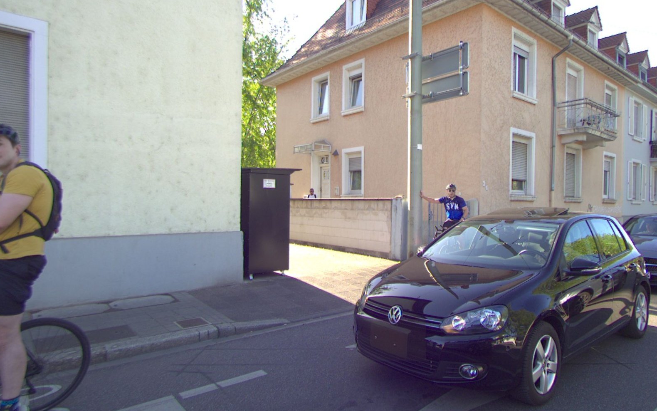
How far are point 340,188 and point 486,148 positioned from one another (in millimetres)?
6573

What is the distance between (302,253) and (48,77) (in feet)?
21.7

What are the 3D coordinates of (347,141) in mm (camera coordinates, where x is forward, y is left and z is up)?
(16714, -750, 2503)

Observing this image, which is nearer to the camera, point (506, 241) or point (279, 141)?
point (506, 241)

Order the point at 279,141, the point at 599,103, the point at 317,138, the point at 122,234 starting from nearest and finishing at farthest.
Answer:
the point at 122,234
the point at 599,103
the point at 317,138
the point at 279,141

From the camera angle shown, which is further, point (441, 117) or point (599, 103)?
point (599, 103)

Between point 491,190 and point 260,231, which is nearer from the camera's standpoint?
point 260,231

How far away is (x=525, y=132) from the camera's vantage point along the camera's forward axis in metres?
13.6

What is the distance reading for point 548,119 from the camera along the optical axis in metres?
14.5

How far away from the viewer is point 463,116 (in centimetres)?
1244

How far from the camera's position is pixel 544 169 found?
47.3ft

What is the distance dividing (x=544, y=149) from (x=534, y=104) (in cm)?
165

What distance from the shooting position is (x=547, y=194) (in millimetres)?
14567

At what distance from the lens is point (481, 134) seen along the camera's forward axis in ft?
39.4

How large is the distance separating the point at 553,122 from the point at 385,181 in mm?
6475

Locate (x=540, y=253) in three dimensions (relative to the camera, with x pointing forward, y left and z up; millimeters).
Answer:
(4628, -2417, -534)

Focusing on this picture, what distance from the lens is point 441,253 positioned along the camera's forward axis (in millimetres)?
4607

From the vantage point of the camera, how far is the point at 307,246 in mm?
12237

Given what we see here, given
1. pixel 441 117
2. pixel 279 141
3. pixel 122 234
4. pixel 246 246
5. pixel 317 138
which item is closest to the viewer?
pixel 122 234

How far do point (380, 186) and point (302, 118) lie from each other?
603 cm

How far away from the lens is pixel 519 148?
44.9ft

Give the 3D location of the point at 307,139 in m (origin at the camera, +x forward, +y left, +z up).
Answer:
(18.98, 0.98, 2.91)

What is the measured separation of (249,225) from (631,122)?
2148cm
